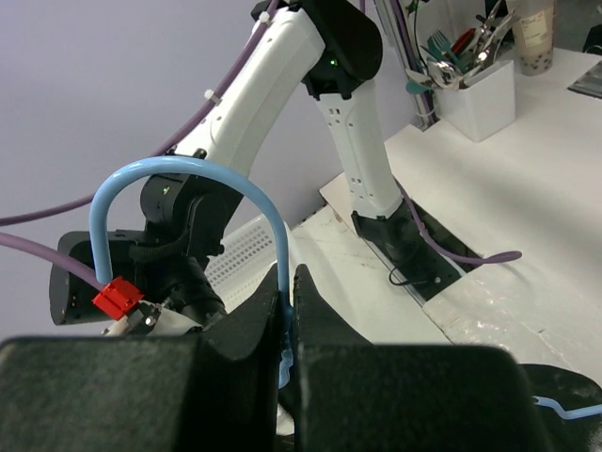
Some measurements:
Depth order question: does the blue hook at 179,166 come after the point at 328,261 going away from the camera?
Nope
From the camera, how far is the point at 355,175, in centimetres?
Approx. 50.8 centimetres
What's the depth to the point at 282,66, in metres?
Approx. 0.346 metres
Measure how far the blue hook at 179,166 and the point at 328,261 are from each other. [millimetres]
Approx. 654 millimetres
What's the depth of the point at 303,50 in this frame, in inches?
Approx. 14.0 inches
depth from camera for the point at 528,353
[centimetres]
Approx. 47.5 centimetres
